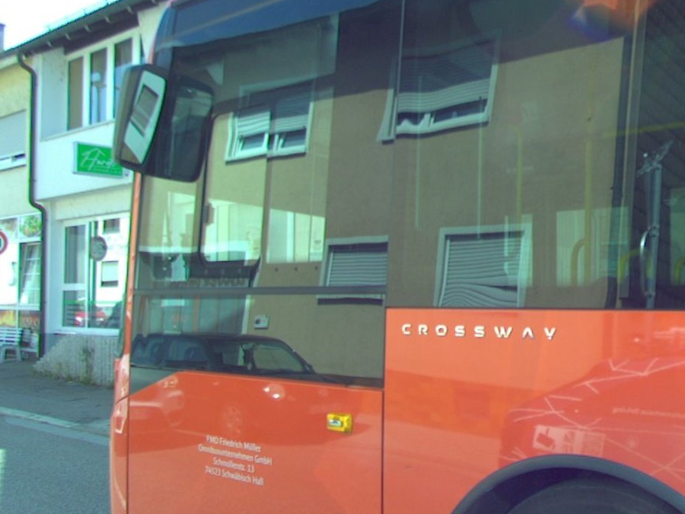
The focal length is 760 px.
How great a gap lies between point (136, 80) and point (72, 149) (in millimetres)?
11201

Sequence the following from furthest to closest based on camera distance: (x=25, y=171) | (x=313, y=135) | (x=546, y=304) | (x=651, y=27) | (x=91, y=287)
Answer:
(x=25, y=171) > (x=91, y=287) > (x=313, y=135) > (x=546, y=304) > (x=651, y=27)

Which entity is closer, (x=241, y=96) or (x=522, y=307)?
(x=522, y=307)

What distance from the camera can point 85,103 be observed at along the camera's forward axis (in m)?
16.9

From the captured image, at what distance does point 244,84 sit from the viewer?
3968 millimetres

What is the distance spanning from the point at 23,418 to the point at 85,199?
642 cm

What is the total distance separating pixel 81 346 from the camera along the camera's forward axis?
45.9ft

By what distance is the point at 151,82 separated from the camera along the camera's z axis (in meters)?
3.44

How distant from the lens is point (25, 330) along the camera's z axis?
1810 cm

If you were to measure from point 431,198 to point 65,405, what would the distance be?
1062 centimetres

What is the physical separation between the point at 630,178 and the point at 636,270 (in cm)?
24

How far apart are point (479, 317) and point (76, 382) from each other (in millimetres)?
12840

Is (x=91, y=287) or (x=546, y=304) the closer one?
(x=546, y=304)

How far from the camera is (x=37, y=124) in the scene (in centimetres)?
1723

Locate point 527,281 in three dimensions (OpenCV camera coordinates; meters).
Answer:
(0.55, 0.07, 2.17)

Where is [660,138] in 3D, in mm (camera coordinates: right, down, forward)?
(807, -291, 1844)

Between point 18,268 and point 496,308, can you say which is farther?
point 18,268

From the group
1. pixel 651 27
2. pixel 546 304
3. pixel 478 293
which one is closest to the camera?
pixel 651 27

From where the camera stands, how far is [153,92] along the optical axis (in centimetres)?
342

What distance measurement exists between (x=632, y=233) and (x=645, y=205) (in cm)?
8

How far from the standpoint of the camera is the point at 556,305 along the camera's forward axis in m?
2.10

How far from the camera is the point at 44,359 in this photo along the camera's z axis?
14944 millimetres

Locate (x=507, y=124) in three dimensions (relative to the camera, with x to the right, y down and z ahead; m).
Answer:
(0.67, -0.52, 3.00)
